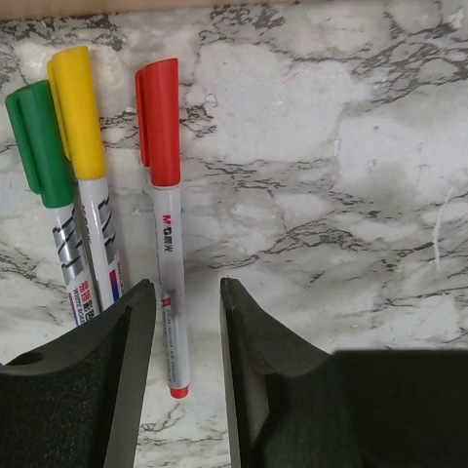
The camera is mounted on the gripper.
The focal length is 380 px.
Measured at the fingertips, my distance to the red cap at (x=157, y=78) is 7.5cm.
